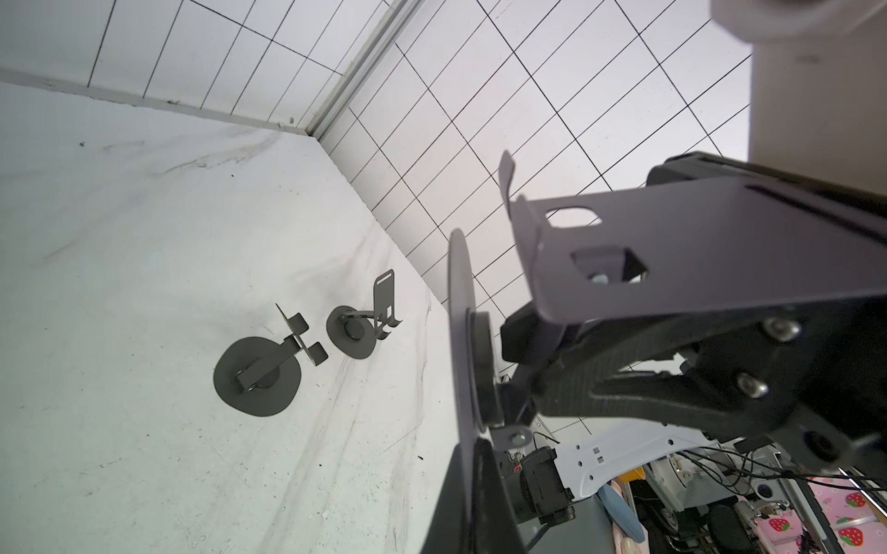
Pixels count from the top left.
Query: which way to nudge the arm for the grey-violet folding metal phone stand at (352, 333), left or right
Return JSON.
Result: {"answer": "left"}
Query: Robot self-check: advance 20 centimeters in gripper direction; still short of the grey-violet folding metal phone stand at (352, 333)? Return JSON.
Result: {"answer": true}
